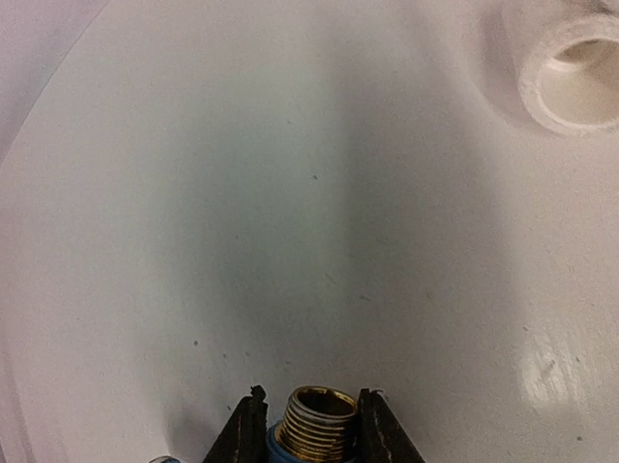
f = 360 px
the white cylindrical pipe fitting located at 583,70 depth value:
7.6 cm
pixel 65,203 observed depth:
20.9 cm
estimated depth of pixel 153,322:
14.7 cm
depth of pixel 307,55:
12.4 cm
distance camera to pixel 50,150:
24.0 cm
